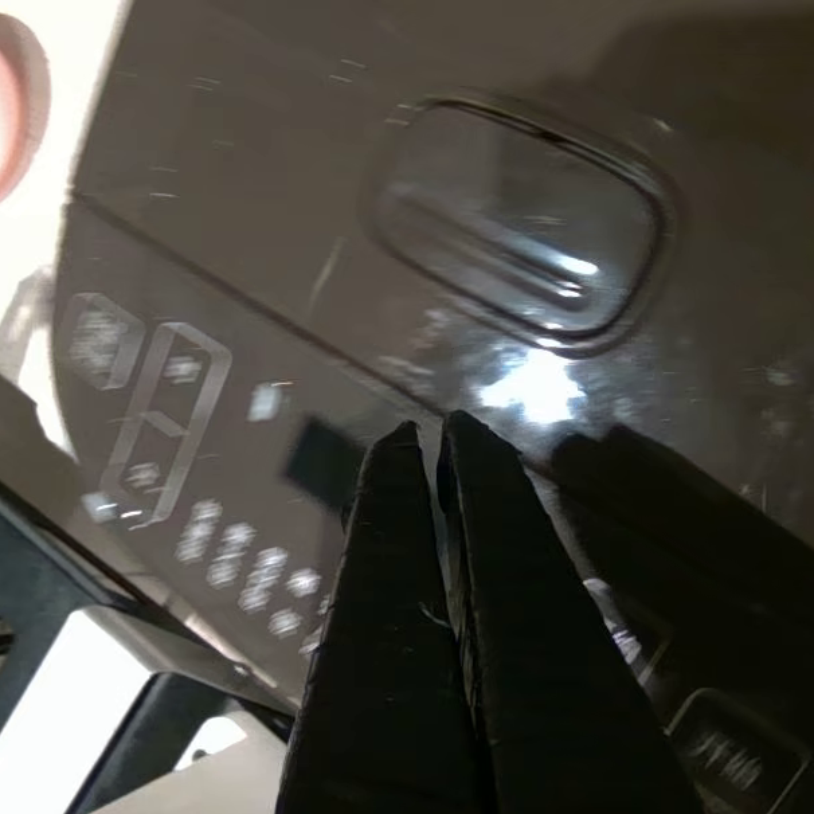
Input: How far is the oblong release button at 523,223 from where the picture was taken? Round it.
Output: Roughly 17 centimeters
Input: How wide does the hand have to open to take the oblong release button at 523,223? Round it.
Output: Roughly 4 centimeters
